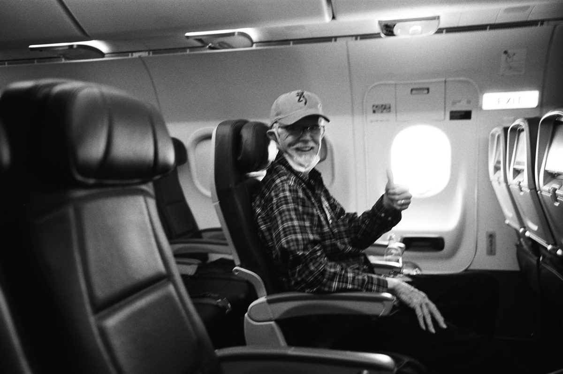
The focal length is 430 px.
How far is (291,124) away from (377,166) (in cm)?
207

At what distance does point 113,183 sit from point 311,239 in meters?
0.99

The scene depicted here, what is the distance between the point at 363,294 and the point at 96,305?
106cm

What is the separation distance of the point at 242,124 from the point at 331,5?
4.11 feet

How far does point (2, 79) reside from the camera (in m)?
4.92

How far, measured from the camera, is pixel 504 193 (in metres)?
3.31

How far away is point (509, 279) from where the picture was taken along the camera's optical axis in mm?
3900

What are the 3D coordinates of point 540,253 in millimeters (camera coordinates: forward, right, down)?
(2949, 1779, 459)

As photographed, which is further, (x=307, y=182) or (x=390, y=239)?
(x=390, y=239)

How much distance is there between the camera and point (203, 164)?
462 centimetres

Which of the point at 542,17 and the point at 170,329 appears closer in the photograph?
the point at 170,329

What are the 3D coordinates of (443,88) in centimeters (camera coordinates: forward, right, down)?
(378, 143, -87)

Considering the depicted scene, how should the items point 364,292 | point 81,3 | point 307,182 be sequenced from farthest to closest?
point 81,3 → point 307,182 → point 364,292

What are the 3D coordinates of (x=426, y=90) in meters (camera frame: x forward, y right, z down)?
(3.81, 1.29, -0.85)

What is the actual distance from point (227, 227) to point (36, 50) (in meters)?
2.90

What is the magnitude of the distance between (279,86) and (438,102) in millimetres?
1477

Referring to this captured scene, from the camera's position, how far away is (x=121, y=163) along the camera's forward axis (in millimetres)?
1070

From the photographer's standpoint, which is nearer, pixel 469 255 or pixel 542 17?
pixel 542 17

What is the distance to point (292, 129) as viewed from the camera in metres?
2.17

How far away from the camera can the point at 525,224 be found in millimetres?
2951

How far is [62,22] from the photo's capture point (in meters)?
3.17

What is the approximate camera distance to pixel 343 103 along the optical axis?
4.03 meters

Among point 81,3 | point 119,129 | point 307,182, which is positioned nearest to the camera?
point 119,129
